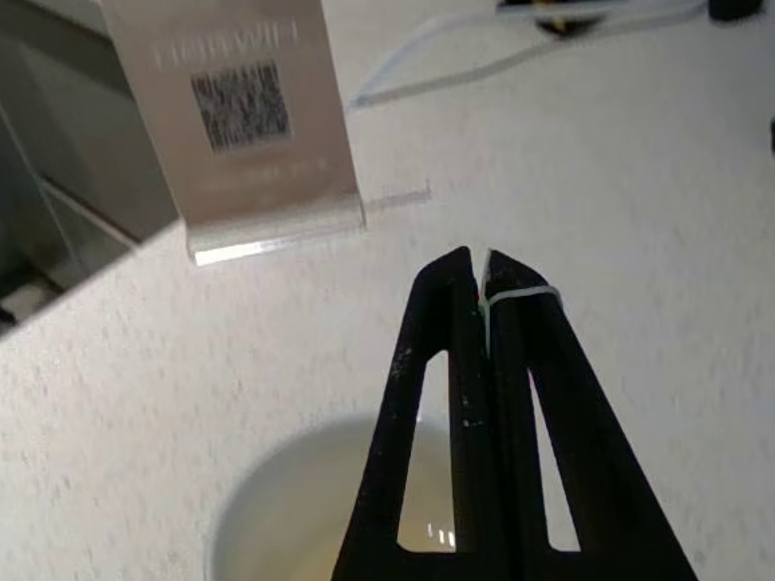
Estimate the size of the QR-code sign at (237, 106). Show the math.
Real span ≈ 4.1 cm
Edges: (200, 114), (283, 97)
Apparent span = √((283 - 200)² + (114 - 97)²) = 85 px
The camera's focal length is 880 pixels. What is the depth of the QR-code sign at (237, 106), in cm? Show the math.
Distance from the camera = focal length × real span / apparent span = 880 × 4.1 / 85 = 42.4 cm
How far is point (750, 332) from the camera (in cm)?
38.9
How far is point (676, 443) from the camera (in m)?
0.353
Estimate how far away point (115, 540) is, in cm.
34.6
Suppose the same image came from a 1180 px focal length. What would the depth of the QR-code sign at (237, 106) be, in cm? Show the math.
Distance from the camera = focal length × real span / apparent span = 1180 × 4.1 / 85 = 56.9 cm
